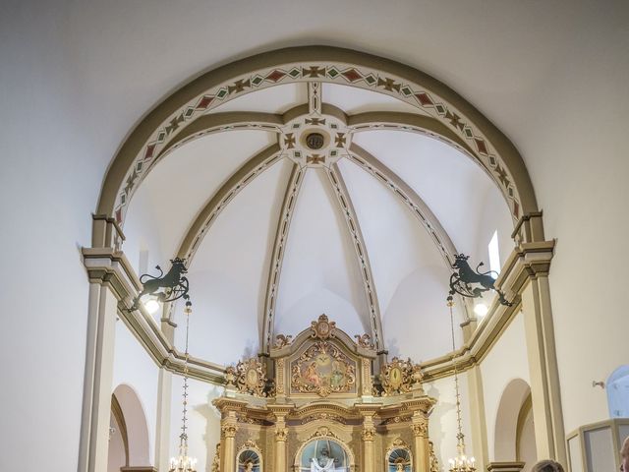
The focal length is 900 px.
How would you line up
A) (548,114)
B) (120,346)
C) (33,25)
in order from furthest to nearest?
(120,346) → (548,114) → (33,25)

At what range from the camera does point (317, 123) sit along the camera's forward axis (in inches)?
589

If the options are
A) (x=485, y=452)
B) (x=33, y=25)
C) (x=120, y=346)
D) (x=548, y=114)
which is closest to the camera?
(x=33, y=25)

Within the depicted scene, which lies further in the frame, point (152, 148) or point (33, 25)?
point (152, 148)

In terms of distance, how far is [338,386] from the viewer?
18250mm

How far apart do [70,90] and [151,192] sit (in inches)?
223

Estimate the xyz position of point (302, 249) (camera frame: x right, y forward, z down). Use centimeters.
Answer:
(-25, 1845, 27)

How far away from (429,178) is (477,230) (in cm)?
125

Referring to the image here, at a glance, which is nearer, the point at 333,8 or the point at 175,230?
the point at 333,8

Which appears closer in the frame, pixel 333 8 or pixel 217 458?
pixel 333 8

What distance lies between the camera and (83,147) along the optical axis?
10359 mm

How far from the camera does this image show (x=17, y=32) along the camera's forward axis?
784 cm

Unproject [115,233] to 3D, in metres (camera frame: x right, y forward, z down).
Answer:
(-2.51, 11.31, -0.03)

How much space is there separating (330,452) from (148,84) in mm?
9369

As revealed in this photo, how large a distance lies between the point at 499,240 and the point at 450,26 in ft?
16.2

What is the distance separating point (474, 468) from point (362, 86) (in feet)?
23.5

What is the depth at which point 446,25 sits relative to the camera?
34.3 ft

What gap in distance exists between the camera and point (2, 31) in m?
7.51

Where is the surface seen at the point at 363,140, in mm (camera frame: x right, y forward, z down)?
(857, 15805, -1689)

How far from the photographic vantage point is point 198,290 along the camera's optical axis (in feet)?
58.2

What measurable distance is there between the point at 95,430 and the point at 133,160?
344 cm

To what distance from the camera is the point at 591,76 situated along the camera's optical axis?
8758mm

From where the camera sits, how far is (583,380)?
955 cm
